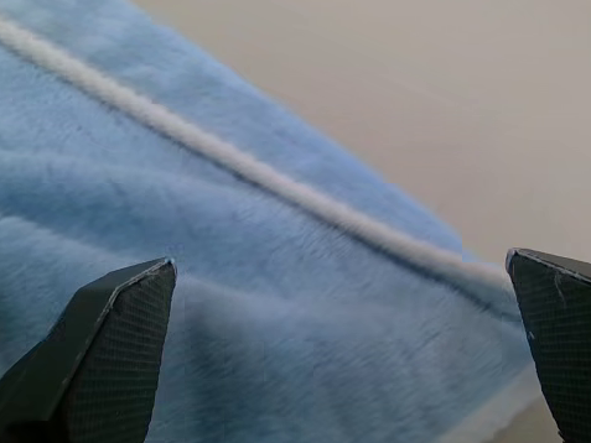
> What is the depth value of the spot at pixel <5, 408>?
(1) 48 centimeters (2) 23 centimeters (3) 6 centimeters (4) 11 centimeters
(3) 6 centimeters
> Tell me how far into the scene the spot at pixel <46, 161> sits, measured from the camera.
(1) 18 centimeters (2) 7 centimeters (3) 5 centimeters (4) 11 centimeters
(4) 11 centimeters
> Which one is closer to the lens, the spot at pixel <15, 172> or the spot at pixel <429, 214>, in this image?
(1) the spot at pixel <429, 214> (2) the spot at pixel <15, 172>
(2) the spot at pixel <15, 172>
> I'd like the distance from the camera to the spot at pixel <482, 269>.
(1) 46 centimeters (2) 24 centimeters (3) 12 centimeters (4) 91 centimeters
(3) 12 centimeters
> How far apart, point to point, are the spot at pixel <429, 214> and the spot at pixel <46, 161>?
(1) 5 centimeters (2) 10 centimeters (3) 18 centimeters
(2) 10 centimeters
> How much distance separates the camera from the spot at pixel <124, 177>?
(1) 6 centimeters (2) 3 centimeters (3) 2 centimeters (4) 12 centimeters
(4) 12 centimeters
> Is the spot at pixel <430, 285> less than 5.2 centimeters out from the lens?
(1) No (2) Yes
(1) No
